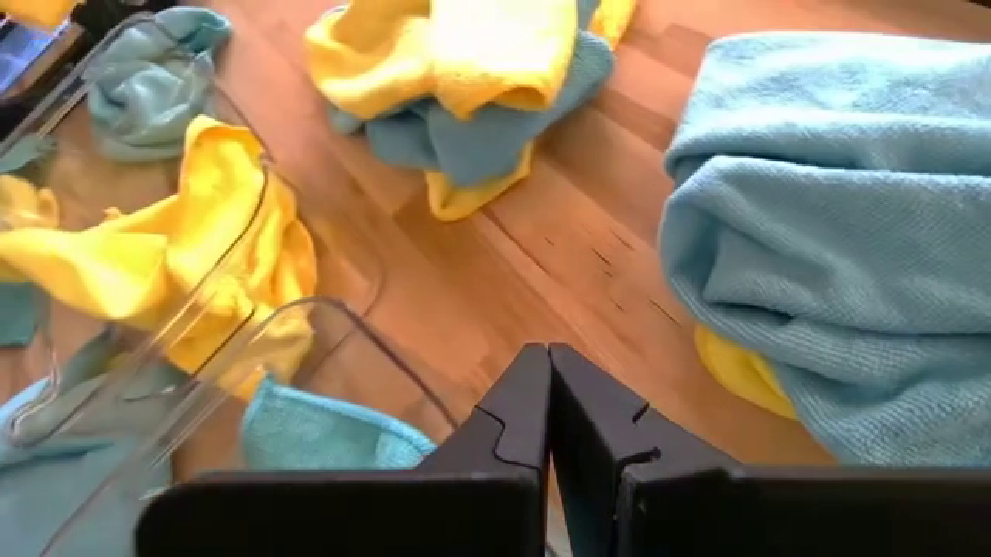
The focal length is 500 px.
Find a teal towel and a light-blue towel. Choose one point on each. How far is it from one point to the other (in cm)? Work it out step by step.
Teal towel: pixel (307, 432), depth ≈ 19.4 cm
Light-blue towel: pixel (421, 138), depth ≈ 29.6 cm
Gap across the image ≈ 14.6 cm
Depth gap = 29.6 − 19.4 = 10.2 cm
Straight-line distance = √(gap across the image² + depth gap²) = √(14.6² + 10.2²) = 17.8 cm
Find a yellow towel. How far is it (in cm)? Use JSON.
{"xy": [121, 269], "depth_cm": 29.7}
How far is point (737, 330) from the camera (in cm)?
19.4
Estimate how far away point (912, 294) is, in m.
0.161
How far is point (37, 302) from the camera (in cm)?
44.5
